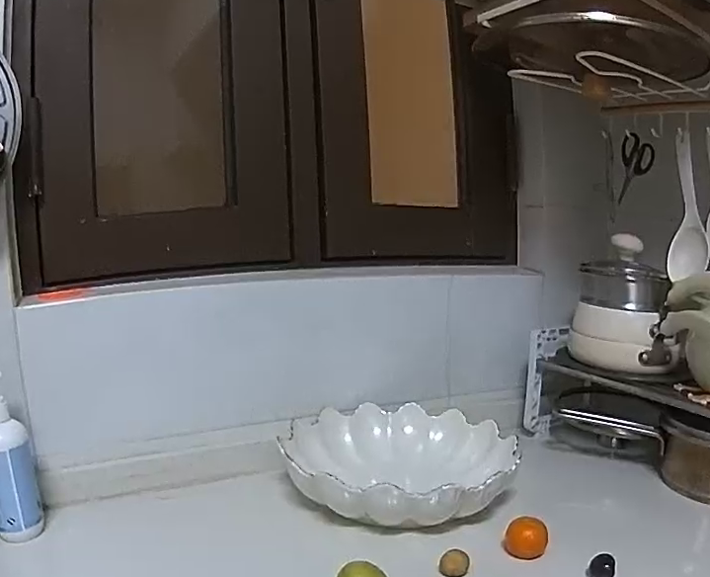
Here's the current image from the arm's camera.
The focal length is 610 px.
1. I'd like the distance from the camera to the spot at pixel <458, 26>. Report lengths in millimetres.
about 956mm
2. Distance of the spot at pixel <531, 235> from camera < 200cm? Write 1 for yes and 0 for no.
1
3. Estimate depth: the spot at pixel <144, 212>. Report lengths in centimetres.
about 76.4cm
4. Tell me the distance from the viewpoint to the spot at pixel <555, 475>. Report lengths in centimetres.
about 75.4cm
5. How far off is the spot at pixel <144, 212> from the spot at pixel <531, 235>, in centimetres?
about 61.0cm
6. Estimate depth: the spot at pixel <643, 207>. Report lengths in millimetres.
about 850mm
